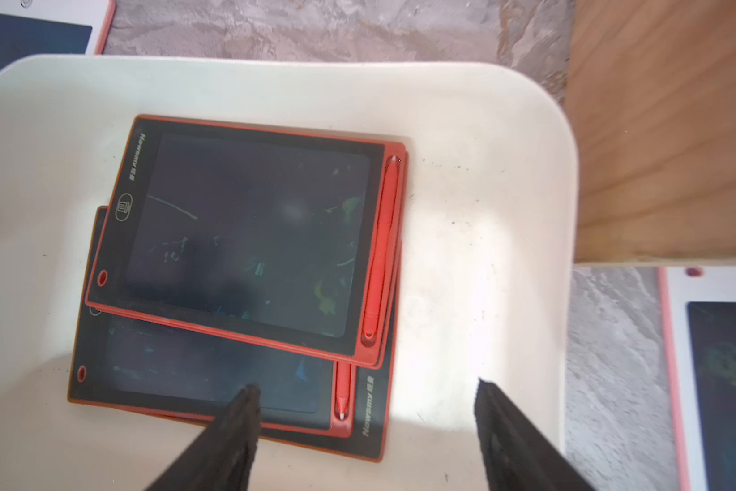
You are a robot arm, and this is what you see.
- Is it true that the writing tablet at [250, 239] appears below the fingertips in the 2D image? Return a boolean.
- False
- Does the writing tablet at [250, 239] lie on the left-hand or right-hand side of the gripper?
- Left
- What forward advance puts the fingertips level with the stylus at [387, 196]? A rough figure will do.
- Approx. 14 cm
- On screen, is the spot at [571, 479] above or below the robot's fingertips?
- Below
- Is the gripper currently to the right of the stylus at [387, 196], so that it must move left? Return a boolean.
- False
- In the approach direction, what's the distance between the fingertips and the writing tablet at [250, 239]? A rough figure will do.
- Approx. 14 cm
